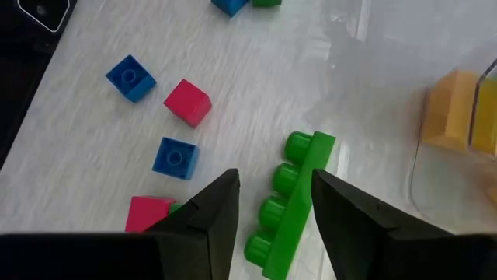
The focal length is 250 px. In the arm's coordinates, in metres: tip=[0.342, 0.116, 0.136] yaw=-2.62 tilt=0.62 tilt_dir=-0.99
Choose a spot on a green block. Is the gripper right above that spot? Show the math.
Green block: at (272, 245)
Going straight down, the gripper lands at: (266, 196)
Offset right in the image ≈ 0.004 m
Offset up in the image ≈ -0.041 m
Image right, in the arm's axes = (cos(yaw), sin(yaw)) = (cos(-2.62), sin(-2.62)) = (-0.867, -0.498)
Image up, in the arm's axes = (-sin(yaw), cos(yaw)) = (0.498, -0.867)
Move = offset right × image right + offset up × image up = 0.004 × (-0.867, -0.498) + (-0.041) × (0.498, -0.867) = (-0.024, 0.034) m
New position = tip + move = (0.342, 0.116) + (-0.024, 0.034) = (0.318, 0.150) m
Distance to move = √((-0.024)² + 0.034²) = 0.042 m
Lined up (within 0.02 m)? 0.042 ≥ 0.02, so no
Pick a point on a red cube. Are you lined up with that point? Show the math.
Red cube: at (187, 102)
Going straight down, the gripper lands at: (266, 196)
Offset right in the image ≈ -0.070 m
Offset up in the image ≈ 0.081 m
Image right, in the arm's axes = (cos(yaw), sin(yaw)) = (cos(-2.62), sin(-2.62)) = (-0.867, -0.498)
Image up, in the arm's axes = (-sin(yaw), cos(yaw)) = (0.498, -0.867)
Move = offset right × image right + offset up × image up = -0.070 × (-0.867, -0.498) + 0.081 × (0.498, -0.867) = (0.101, -0.035) m
New position = tip + move = (0.342, 0.116) + (0.101, -0.035) = (0.443, 0.081) m
Distance to move = √(0.101² + (-0.035)²) = 0.107 m
Lined up (within 0.02 m)? 0.107 ≥ 0.02, so no
